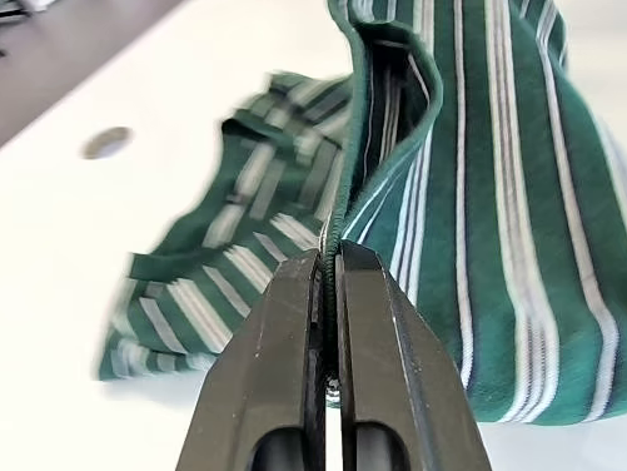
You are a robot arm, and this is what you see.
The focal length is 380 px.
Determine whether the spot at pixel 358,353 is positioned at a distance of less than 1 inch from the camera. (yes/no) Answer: No.
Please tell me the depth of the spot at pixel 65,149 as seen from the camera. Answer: Around 42.9 centimeters.
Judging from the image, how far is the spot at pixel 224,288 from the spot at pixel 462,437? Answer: Around 18.4 centimeters.
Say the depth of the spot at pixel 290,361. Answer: Around 6.1 centimeters.
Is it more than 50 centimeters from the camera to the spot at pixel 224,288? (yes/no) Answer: No.
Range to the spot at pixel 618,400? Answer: Around 14.2 centimeters.
